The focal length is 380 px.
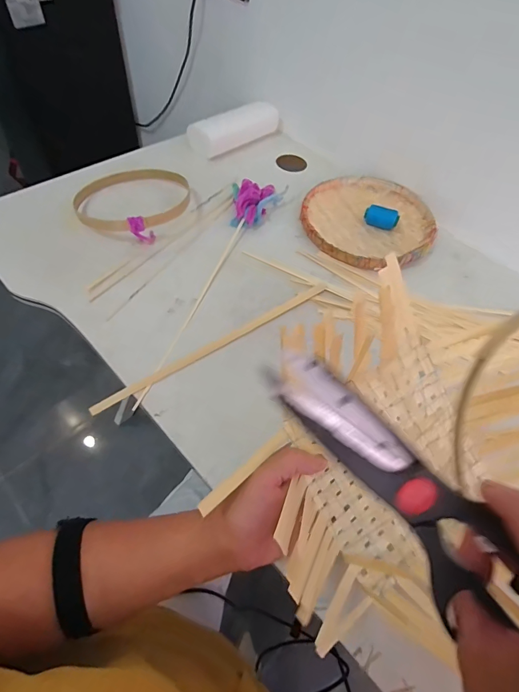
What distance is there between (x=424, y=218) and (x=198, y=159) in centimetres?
41.5

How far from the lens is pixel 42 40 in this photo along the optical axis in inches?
36.24

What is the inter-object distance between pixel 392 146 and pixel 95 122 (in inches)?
34.22

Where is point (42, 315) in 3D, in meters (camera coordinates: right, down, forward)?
(-0.765, -0.108, 1.352)

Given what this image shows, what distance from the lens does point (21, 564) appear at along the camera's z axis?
293 millimetres

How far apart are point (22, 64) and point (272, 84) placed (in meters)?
0.61

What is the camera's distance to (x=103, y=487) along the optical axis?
1.12 m

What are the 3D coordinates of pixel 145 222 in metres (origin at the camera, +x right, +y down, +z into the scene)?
(-0.161, -0.174, 0.542)

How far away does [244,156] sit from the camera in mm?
728

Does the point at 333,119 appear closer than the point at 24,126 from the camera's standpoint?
Yes

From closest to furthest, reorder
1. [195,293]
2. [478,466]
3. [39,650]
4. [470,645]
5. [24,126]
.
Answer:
[470,645], [39,650], [478,466], [195,293], [24,126]

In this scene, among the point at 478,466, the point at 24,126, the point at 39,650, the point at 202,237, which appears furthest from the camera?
the point at 24,126

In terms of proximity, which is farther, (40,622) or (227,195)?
(227,195)

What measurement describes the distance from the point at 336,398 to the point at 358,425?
0.051ft

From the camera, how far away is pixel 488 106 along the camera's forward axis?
878mm

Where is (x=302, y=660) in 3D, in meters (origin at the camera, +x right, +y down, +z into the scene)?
(0.091, 0.670, 0.818)

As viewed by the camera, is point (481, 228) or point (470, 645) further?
point (481, 228)

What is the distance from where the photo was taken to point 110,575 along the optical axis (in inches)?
11.48

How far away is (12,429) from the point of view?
1.16 m

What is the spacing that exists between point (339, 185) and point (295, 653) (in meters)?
0.96

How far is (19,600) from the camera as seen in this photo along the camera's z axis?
27.4 cm

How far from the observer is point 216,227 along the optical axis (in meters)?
0.61

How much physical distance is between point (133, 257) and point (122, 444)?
769 millimetres
